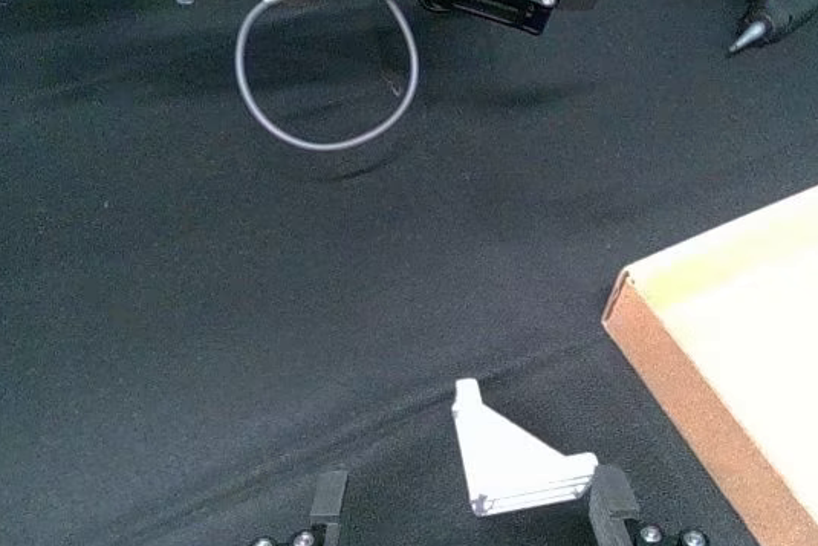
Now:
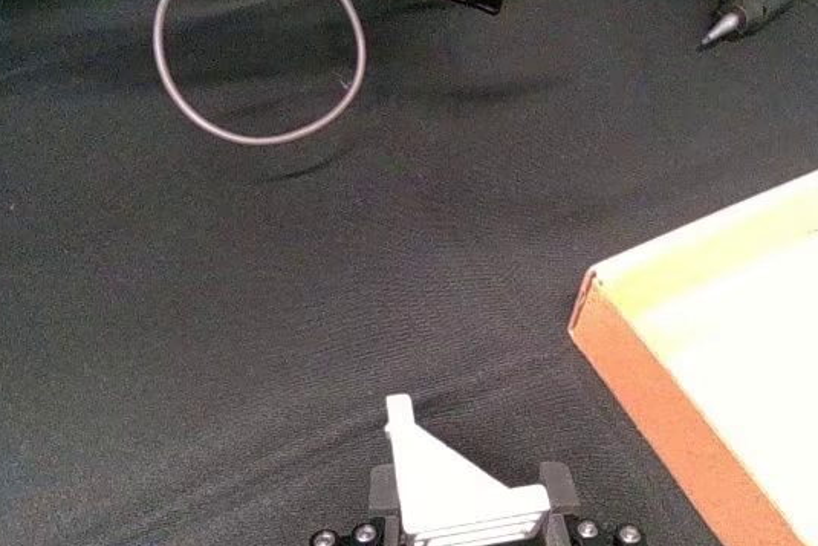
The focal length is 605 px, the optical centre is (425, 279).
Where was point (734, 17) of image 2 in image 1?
[761, 26]
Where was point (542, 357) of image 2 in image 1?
[578, 344]
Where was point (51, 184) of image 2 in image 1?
[137, 183]
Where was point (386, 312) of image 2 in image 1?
[439, 303]
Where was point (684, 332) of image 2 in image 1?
[705, 324]
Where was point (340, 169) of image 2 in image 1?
[394, 170]
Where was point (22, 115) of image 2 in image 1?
[106, 119]
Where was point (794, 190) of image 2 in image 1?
[809, 198]
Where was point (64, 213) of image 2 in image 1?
[152, 210]
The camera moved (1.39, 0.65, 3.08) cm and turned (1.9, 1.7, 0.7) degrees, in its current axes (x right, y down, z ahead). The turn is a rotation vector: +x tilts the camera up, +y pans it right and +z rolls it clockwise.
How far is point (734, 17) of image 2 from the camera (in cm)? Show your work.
In image 1: (761, 26)
Lens distortion: small
With the camera's turn undone = (761, 26) rotated by (-1.9, -1.7, -0.7) degrees = (731, 49)
Disparity in y = 49 - 17 = 32 px
Pixels from centre = 49 - 279 = -230 px
Depth = (focal length * move down - pixels from centre * move ahead) / disparity = (605 * 0.65 - (-230) * 3.08) / 32 = (393.25 - (-708.4)) / 32 = 1101.65 / 32 = 34.4 cm
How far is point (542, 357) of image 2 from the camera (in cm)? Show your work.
In image 1: (578, 344)
Lens distortion: small
With the camera's turn undone = (578, 344) rotated by (-1.9, -1.7, -0.7) degrees = (561, 362)
Disparity in x = 561 - 542 = 19 px
Pixels from centre = 561 - 425 = 136 px
Depth = (focal length * move right - pixels from centre * move ahead) / disparity = (605 * 1.39 - 136 * 3.08) / 19 = (840.95 - 418.88) / 19 = 422.07 / 19 = 22.2 cm
